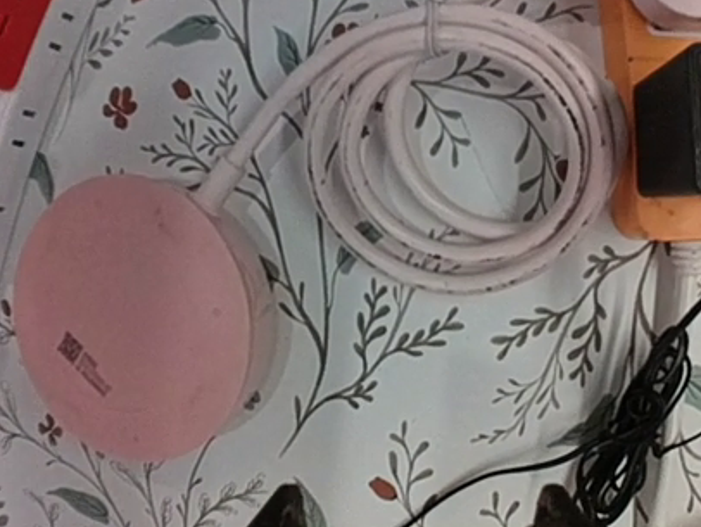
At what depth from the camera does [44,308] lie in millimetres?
189

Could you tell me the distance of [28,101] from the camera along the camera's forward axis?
210 millimetres

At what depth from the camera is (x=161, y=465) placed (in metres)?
0.229

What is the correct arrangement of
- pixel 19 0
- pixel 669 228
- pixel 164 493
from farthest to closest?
pixel 164 493
pixel 19 0
pixel 669 228

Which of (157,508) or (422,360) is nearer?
(422,360)

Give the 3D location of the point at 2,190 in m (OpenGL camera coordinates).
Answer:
(-0.146, 0.027, -0.218)

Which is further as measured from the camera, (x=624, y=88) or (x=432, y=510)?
(x=432, y=510)

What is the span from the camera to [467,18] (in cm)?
14.8

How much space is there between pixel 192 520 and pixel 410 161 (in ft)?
0.559

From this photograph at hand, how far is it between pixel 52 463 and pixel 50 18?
192 millimetres

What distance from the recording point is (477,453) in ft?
0.664

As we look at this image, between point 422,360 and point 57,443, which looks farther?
point 57,443

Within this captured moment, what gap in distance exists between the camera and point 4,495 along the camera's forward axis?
0.251 m

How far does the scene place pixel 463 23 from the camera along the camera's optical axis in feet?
0.489

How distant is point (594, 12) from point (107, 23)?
0.195 meters

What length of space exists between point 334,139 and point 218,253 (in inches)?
2.24

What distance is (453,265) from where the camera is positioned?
0.653 ft

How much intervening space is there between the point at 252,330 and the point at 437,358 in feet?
0.217

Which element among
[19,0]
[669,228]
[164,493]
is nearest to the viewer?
[669,228]

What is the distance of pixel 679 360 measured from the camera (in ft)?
0.568

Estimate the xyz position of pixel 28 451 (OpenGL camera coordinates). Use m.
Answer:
(-0.154, -0.091, -0.244)

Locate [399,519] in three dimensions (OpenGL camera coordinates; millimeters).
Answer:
(17, -97, -210)

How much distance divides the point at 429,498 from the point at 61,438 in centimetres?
16.2
